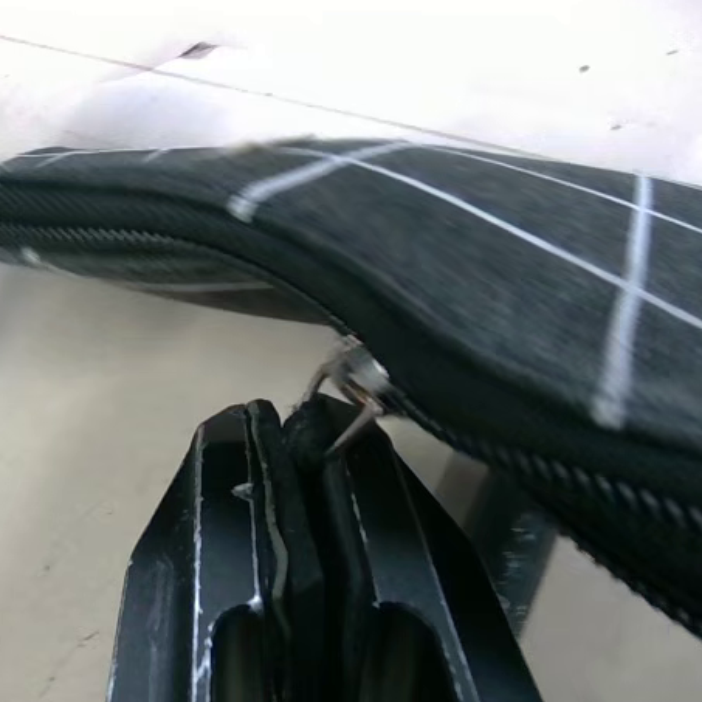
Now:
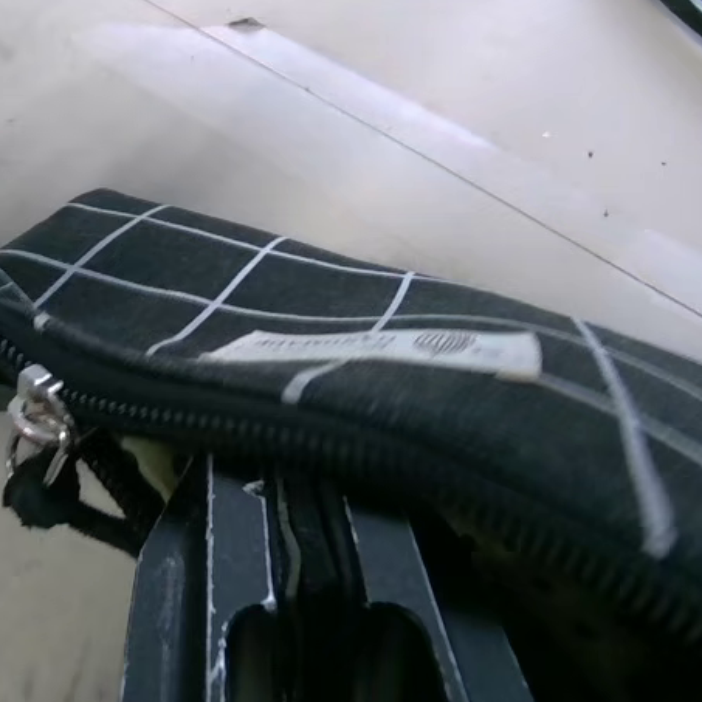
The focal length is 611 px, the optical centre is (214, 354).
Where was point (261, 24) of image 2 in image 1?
[211, 45]
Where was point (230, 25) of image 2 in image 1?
[182, 56]
